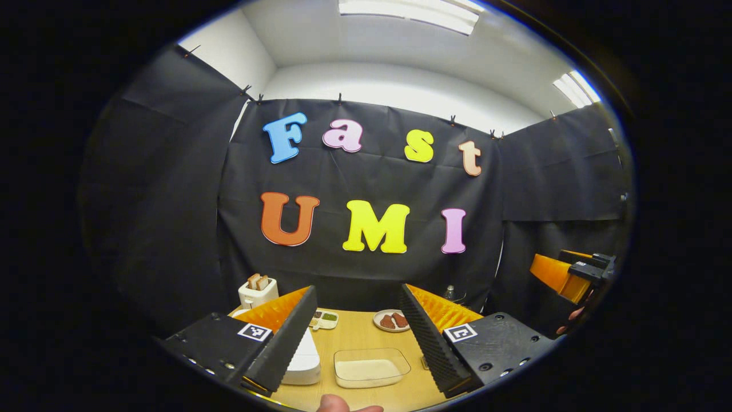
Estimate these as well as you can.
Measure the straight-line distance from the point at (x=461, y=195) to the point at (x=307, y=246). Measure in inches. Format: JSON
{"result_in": 34.9}
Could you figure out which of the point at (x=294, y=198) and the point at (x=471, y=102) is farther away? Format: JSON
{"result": "point at (x=471, y=102)"}
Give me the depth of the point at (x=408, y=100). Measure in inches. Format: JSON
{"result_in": 41.9}
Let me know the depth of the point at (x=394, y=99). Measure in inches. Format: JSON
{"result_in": 41.2}
